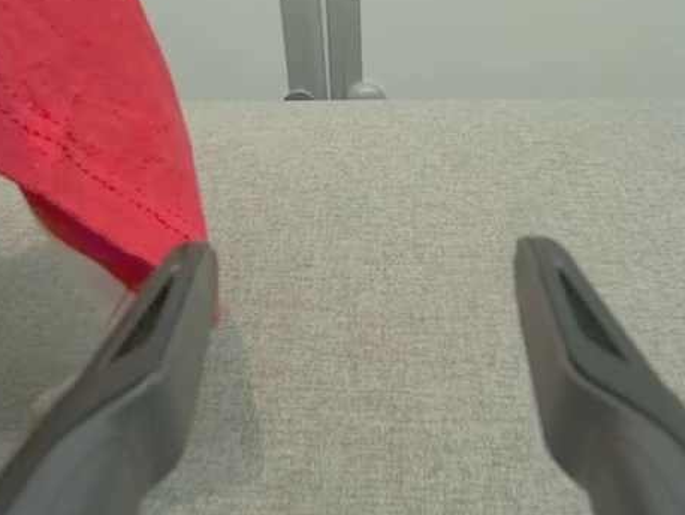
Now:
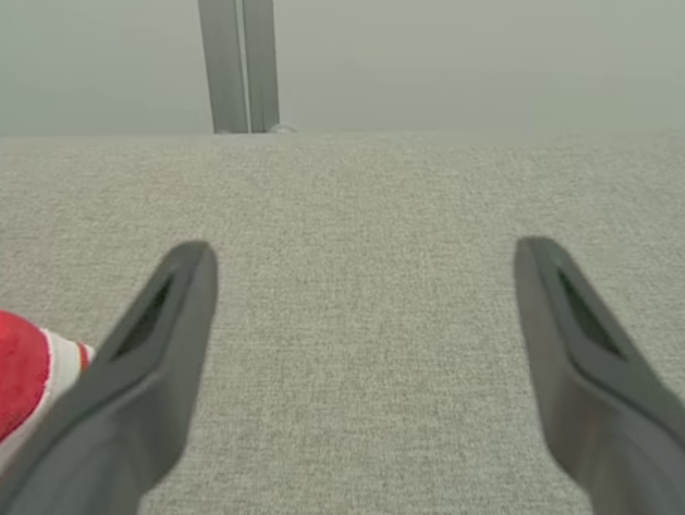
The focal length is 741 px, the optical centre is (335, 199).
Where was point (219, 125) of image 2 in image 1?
[294, 81]
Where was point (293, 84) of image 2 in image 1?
[379, 36]
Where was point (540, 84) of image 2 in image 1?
[670, 38]
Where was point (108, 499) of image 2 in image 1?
on the gripper
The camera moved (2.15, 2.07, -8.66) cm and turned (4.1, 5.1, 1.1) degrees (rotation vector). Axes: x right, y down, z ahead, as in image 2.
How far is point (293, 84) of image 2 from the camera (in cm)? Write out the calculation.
Same point in image 1: (379, 36)
Lens distortion: small
With the camera's turn undone = (379, 36) rotated by (-4.1, -5.1, -1.1) degrees = (310, 91)
Disparity in x = 310 - 293 = 17 px
Pixels from centre = 310 - 335 = -25 px
Depth = (focal length * move right - pixels from centre * move ahead) / disparity = (741 * 2.15 - (-25) * (-8.66)) / 17 = (1593.15 - 216.5) / 17 = 1376.65 / 17 = 81.0 cm
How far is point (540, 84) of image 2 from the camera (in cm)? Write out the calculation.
Same point in image 1: (670, 38)
Lens distortion: small
With the camera's turn undone = (670, 38) rotated by (-4.1, -5.1, -1.1) degrees = (587, 92)
Disparity in x = 587 - 540 = 47 px
Pixels from centre = 587 - 335 = 252 px
Depth = (focal length * move right - pixels from centre * move ahead) / disparity = (741 * 2.15 - 252 * (-8.66)) / 47 = (1593.15 - (-2182.32)) / 47 = 3775.47 / 47 = 80.3 cm
